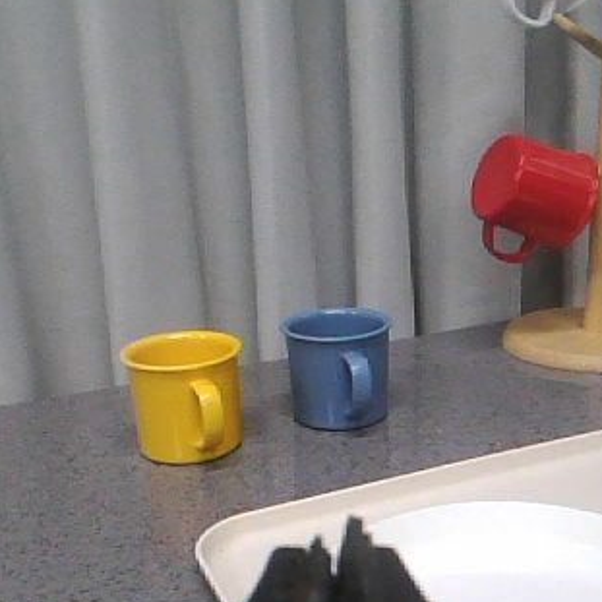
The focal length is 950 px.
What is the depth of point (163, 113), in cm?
71.5
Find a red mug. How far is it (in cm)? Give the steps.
Position in the image: (537, 190)
Endpoints: (473, 187), (589, 219)
Size in the image = sqrt((589 - 473)**2 + (219 - 187)**2) = 120 px
Physical size ~ 9.2 cm
Depth = focal length * physical size / size in the image = 950 * 9.2 / 120 = 72.8 cm
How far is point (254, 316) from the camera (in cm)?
79.8
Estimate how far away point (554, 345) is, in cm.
76.9
